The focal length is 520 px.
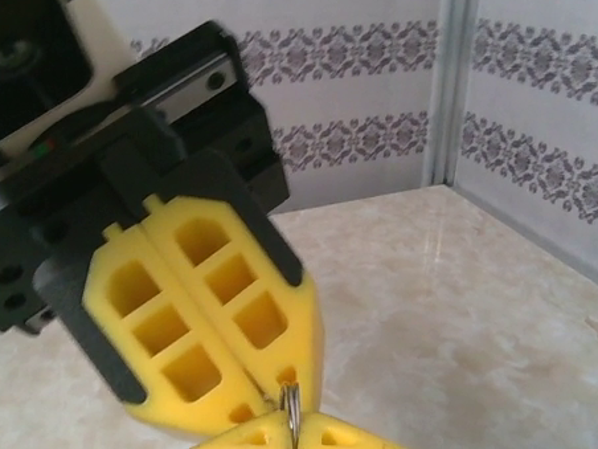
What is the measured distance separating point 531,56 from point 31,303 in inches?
27.01

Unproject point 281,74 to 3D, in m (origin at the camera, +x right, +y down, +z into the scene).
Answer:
(-0.025, -0.205, 0.724)

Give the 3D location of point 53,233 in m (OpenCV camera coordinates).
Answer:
(-0.059, 0.002, 0.124)

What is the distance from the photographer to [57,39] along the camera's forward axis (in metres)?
0.091

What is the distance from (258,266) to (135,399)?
0.128 ft

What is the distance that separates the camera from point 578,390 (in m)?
0.432

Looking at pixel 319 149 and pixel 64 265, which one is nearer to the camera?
pixel 64 265

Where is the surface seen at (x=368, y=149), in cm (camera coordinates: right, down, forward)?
(10.9, -11.7, 82.2)

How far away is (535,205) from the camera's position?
0.701 metres

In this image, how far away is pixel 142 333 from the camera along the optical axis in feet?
0.376

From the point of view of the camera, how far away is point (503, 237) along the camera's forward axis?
26.30 inches

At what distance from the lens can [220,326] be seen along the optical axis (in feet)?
0.376

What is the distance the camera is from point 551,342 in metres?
0.487

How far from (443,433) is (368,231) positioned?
0.332 metres

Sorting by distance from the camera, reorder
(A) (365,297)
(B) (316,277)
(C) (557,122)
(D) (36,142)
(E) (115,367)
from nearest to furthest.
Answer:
(E) (115,367), (D) (36,142), (A) (365,297), (B) (316,277), (C) (557,122)

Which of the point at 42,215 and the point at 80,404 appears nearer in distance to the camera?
the point at 42,215

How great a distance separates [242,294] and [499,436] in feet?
1.157

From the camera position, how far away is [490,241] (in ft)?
2.160

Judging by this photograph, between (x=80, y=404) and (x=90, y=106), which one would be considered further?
(x=80, y=404)

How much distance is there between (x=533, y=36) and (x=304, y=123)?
319 mm

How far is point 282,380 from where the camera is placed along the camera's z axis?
4.52 inches

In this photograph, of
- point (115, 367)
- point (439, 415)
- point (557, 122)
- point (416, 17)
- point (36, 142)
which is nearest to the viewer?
point (115, 367)

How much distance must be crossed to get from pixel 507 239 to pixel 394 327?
0.244m
